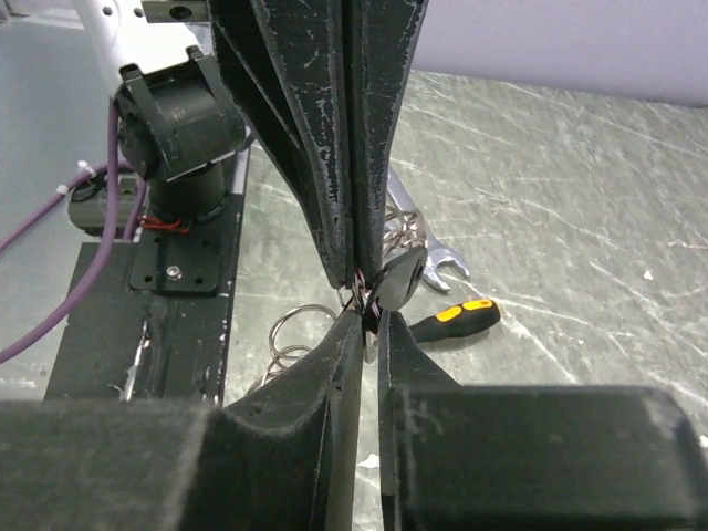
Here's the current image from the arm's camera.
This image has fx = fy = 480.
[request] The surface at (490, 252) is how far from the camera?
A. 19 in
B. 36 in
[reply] A.
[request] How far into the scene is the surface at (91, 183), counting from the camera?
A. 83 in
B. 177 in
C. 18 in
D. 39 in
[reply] C.
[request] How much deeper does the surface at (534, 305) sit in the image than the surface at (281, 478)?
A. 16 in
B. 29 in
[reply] A.
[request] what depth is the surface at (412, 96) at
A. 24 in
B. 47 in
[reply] A.
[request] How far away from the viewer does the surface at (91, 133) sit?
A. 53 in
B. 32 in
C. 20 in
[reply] C.
